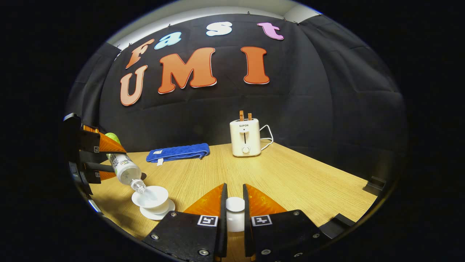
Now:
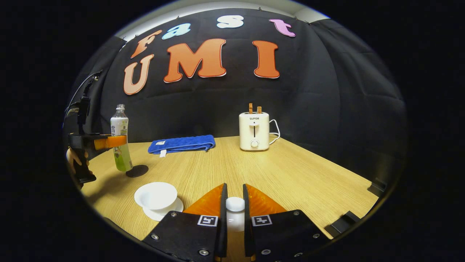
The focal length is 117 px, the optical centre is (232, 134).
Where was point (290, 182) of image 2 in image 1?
[278, 185]
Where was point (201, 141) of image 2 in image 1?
[196, 149]
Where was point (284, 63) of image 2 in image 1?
[273, 67]
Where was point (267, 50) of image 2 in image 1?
[255, 55]
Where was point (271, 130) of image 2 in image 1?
[263, 136]
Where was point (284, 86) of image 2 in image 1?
[275, 91]
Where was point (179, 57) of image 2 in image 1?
[171, 68]
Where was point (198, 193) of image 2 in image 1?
[190, 197]
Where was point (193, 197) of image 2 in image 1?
[185, 199]
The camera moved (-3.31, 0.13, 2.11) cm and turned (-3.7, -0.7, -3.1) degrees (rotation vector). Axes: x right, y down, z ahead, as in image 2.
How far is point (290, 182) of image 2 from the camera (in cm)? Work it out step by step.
Match in image 1: (278, 185)
Lens distortion: too large to triangulate
Depth ≈ 25.7 cm
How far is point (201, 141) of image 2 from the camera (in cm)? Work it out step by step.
Match in image 1: (196, 149)
Lens distortion: small
With the camera's turn undone = (196, 149) rotated by (3.7, 0.7, 3.1) degrees = (197, 139)
Parallax in x = 197 - 201 = -4 px, too small to triangulate
Depth ≈ 64.5 cm
